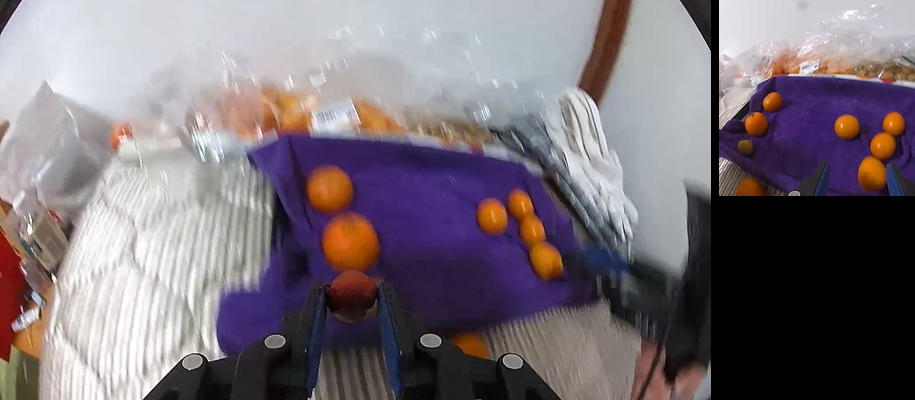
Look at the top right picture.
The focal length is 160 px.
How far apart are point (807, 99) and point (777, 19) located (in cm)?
32.8

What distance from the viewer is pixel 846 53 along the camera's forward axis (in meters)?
0.355

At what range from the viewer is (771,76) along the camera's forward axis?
39.4cm

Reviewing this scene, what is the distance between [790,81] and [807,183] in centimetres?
28.0

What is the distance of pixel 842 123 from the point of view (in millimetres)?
202

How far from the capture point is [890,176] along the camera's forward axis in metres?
0.089

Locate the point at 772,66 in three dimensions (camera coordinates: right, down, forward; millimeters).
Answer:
(-121, -85, 405)

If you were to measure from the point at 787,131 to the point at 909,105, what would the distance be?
0.662ft

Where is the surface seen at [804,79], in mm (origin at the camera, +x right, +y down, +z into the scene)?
(-26, -39, 328)

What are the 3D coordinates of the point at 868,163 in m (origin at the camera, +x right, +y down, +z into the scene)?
(0.051, 0.067, 0.145)

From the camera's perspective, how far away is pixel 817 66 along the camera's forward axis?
1.236 ft

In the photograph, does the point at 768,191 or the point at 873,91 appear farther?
the point at 873,91

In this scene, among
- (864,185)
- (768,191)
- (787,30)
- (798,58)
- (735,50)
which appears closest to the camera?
(864,185)

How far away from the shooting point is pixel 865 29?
32.4 cm

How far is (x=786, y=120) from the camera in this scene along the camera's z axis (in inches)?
10.89

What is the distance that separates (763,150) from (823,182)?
0.169 meters

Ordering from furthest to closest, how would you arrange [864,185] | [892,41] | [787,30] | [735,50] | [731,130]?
[735,50] > [787,30] > [892,41] > [731,130] > [864,185]

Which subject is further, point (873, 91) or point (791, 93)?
point (791, 93)

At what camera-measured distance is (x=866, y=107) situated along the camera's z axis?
0.255 meters

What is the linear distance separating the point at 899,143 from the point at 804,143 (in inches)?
5.27

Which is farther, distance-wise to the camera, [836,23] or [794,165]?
[836,23]

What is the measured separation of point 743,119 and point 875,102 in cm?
24.9

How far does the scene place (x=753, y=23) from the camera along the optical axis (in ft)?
1.670
